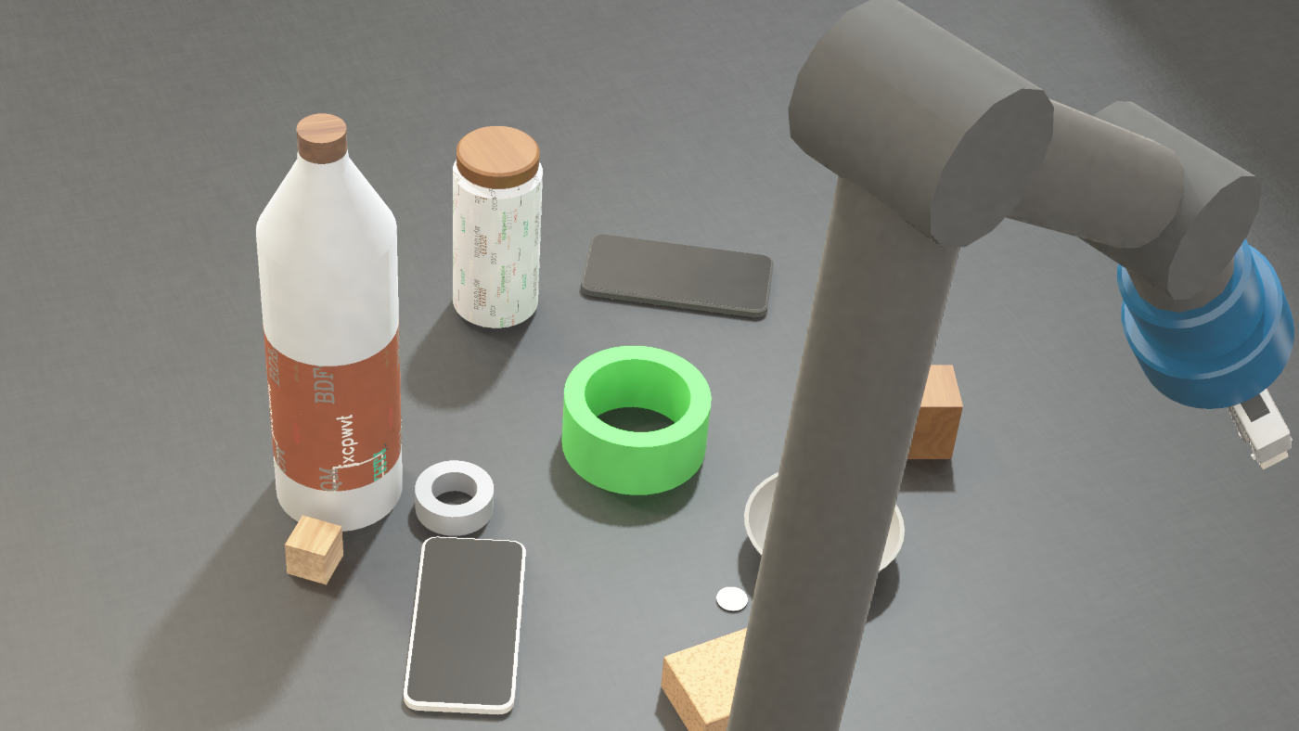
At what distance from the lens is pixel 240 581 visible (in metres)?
1.462

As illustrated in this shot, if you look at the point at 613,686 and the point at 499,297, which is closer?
the point at 613,686

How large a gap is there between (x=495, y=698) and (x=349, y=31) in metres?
0.772

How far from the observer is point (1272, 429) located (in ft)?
3.722

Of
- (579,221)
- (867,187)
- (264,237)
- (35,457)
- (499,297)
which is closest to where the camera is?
(867,187)

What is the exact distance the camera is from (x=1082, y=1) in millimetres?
2055

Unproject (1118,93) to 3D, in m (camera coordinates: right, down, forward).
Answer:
(0.419, -0.243, 1.947)

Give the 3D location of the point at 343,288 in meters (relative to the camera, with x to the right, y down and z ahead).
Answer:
(-0.190, -0.048, 1.355)

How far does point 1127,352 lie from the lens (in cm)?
168.9

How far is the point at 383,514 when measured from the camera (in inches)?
59.50

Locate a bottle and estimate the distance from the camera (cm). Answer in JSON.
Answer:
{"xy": [331, 335], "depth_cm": 137.8}

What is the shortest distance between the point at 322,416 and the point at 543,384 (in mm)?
239

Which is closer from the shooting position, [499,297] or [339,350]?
[339,350]

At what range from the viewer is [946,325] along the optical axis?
5.577 ft

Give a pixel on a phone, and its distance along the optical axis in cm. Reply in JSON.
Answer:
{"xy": [466, 626], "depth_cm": 143.4}

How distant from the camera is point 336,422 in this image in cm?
143.0

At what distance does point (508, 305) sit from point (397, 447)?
19.5 centimetres

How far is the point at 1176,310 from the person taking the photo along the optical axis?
3.480 ft

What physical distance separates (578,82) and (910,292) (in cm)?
111.9
